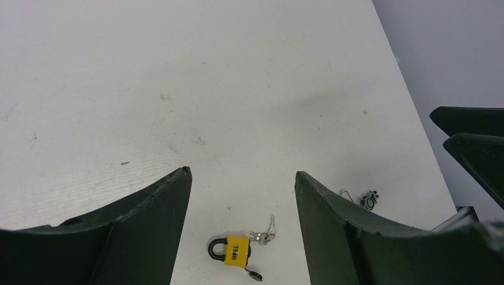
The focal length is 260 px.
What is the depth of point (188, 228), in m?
0.417
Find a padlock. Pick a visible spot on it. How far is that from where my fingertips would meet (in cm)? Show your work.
Where the fingertips would meet: at (241, 175), depth ≈ 14.9 cm
Padlock: at (235, 256), depth ≈ 40.9 cm
Ahead = object depth - fingertip depth = 40.9 - 14.9 = 26.0 cm
Right of the fingertips ≈ -1.9 cm
Down from the fingertips ≈ 16.0 cm
Distance = sqrt(ahead^2 + right^2 + down^2) = sqrt(26.0^2 + (-1.9)^2 + 16.0^2) = 30.6 cm
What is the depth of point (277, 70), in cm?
54.6
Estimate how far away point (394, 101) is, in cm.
66.0
